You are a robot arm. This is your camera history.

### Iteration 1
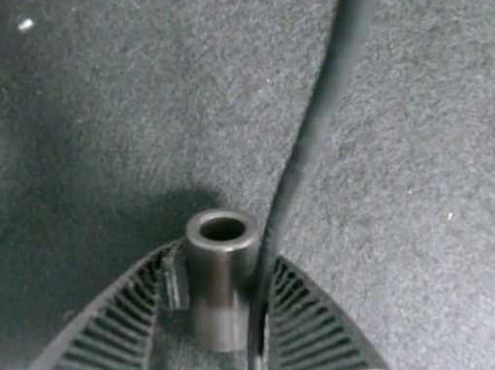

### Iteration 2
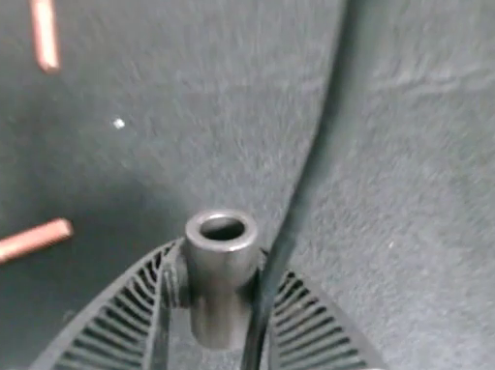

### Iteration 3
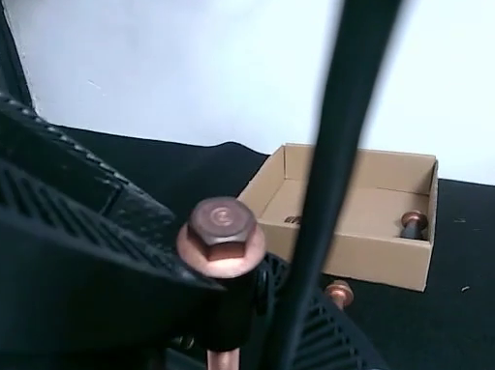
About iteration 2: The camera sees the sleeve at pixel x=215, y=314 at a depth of 11.5 centimetres.
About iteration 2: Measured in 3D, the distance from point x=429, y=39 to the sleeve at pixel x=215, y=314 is 17.6 centimetres.
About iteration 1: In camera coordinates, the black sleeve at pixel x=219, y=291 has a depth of 10.9 centimetres.
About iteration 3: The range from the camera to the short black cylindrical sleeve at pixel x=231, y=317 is 11.5 centimetres.
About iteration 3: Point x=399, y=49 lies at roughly 42.9 centimetres from the camera.
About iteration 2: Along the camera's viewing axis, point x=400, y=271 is 19.0 centimetres out.
